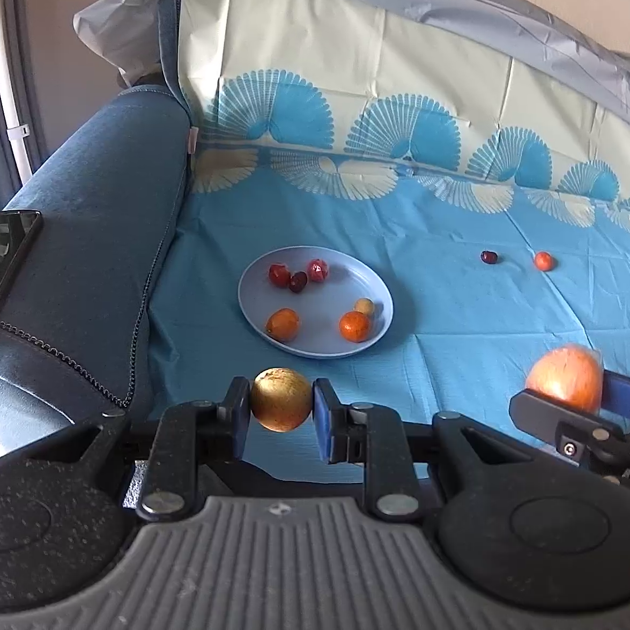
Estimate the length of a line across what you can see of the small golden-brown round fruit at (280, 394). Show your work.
True span ≈ 2.3 cm
Opposite edges: (280, 368), (280, 431)
Span in the image = 431 − 368 = 63 px
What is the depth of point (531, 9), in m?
0.667
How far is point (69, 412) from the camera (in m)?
0.263
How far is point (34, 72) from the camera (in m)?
0.800
